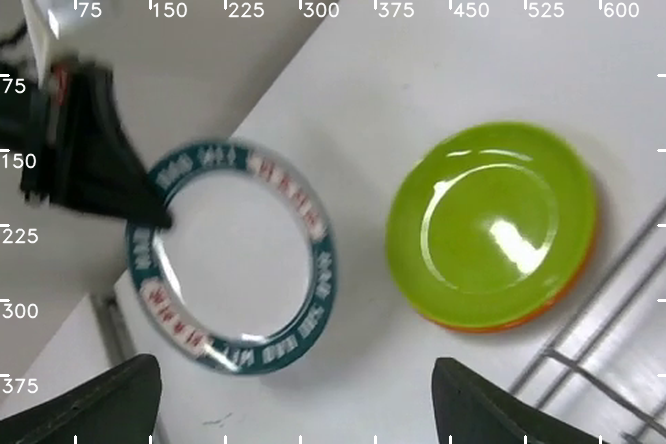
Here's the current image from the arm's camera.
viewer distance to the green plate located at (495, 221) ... 39 centimeters
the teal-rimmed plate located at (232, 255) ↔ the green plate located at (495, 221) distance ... 19 centimeters
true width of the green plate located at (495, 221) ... 15 centimeters
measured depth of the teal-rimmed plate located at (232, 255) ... 40 centimeters
